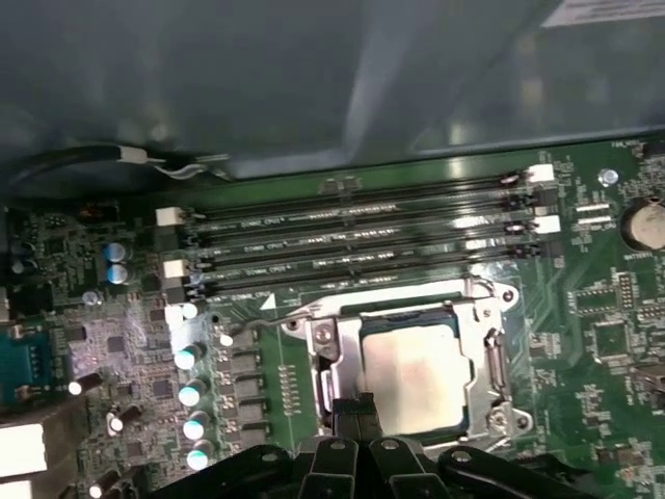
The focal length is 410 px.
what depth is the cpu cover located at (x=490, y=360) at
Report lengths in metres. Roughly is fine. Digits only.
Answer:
0.17
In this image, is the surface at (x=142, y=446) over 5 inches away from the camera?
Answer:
Yes.
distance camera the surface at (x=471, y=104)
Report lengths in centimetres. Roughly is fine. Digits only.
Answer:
12
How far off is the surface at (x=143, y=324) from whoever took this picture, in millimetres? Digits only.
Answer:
172
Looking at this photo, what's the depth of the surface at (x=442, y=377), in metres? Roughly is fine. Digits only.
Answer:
0.17
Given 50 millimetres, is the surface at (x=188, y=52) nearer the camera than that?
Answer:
No.
